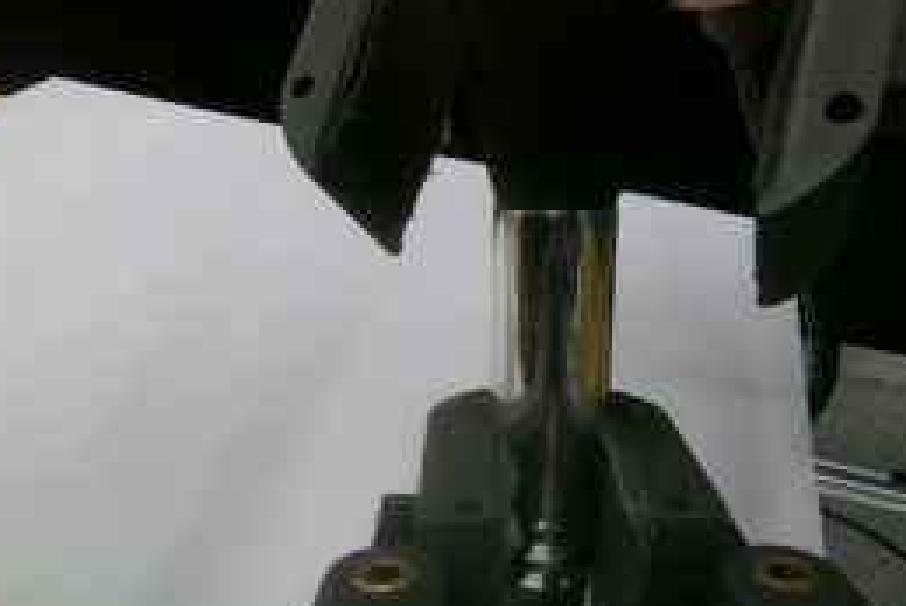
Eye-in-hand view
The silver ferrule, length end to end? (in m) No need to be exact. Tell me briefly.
Roughly 0.04 m at its longest.
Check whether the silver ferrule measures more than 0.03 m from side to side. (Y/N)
N
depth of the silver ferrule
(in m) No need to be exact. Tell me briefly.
Estimated at 0.08 m.
